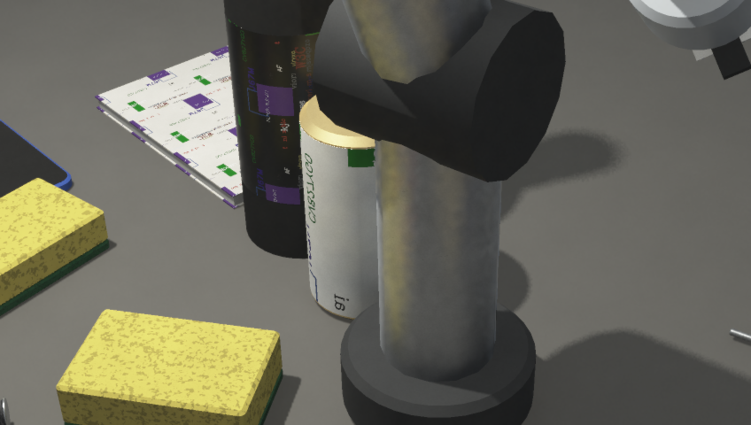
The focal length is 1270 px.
**Question:** What's the z-distance of the sponge at column 170, row 373 from the camera? Give it in inches. Answer in a sentence.
**Answer:** From the lens, the sponge at column 170, row 373 is about 25.1 inches away.

**Question:** Which is closer to where the photo was taken from, the spot at column 402, row 367 or the spot at column 199, row 164? Answer in a sentence.
**Answer:** Of the spot at column 402, row 367 and the spot at column 199, row 164, the one in front from the camera's view is the spot at column 402, row 367.

**Question:** Compare the depth of the spot at column 326, row 3 and the spot at column 395, row 8; which is closer to the camera? Answer in a sentence.
**Answer:** The nearer to the camera, of the spot at column 326, row 3 and the spot at column 395, row 8, is the spot at column 395, row 8.

**Question:** Is the spot at column 622, row 186 more than 20 inches from where the picture was taken?
**Answer:** Yes

**Question:** Let me know the depth of the spot at column 466, row 228. Give it in inches. Answer in a sentence.
**Answer:** The picture puts the spot at column 466, row 228 at a depth of 22.6 inches.

**Question:** How far from the camera would you say the spot at column 33, row 141 is? Give it in inches. Answer in a sentence.
**Answer:** The spot at column 33, row 141 lies at roughly 34.9 inches from the camera.

**Question:** how far is it the sponge at column 170, row 373 to the spot at column 199, row 164
Give it in inches. Answer in a sentence.
**Answer:** The straight-line distance between the sponge at column 170, row 373 and the spot at column 199, row 164 is 9.1 inches.

